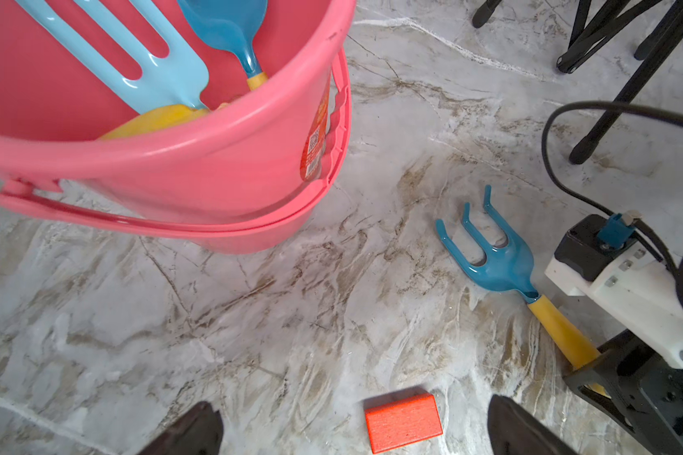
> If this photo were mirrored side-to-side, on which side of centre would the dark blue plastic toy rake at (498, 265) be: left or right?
left
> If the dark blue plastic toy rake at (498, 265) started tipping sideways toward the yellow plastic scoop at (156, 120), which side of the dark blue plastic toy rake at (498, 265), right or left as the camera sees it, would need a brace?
left
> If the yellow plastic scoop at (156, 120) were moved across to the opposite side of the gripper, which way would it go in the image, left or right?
right
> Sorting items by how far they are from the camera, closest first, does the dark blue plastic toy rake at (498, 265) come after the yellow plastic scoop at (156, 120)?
yes
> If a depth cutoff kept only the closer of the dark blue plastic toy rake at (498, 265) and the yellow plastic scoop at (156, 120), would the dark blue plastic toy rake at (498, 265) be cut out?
yes
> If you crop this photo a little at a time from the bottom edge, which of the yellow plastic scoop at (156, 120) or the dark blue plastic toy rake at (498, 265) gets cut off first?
the dark blue plastic toy rake
